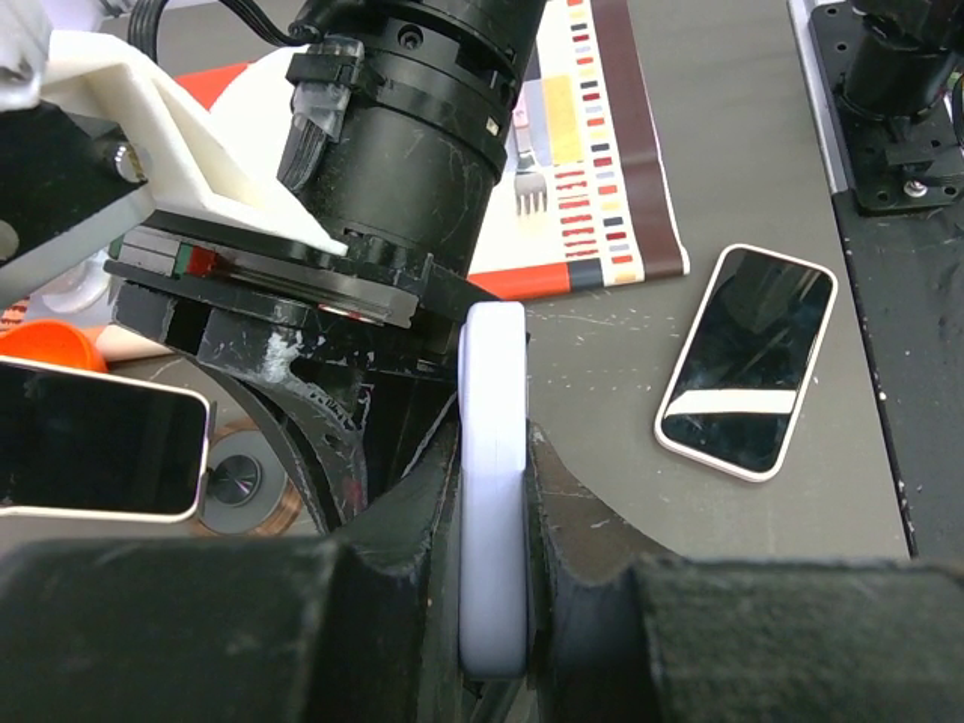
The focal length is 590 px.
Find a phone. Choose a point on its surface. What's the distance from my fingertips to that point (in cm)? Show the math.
Where the fingertips would meet: pixel (493, 438), depth ≈ 14.9 cm
Phone: pixel (728, 414), depth ≈ 35.7 cm
Ahead = object depth - fingertip depth = 35.7 - 14.9 = 20.8 cm
Right of the fingertips ≈ 14.4 cm
Down from the fingertips ≈ 1.3 cm
Distance = √(ahead² + right² + down²) = √(20.8² + 14.4² + 1.3²) = 25.3 cm
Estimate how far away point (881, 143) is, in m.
0.407
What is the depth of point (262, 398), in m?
0.150
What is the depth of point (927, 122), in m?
0.406
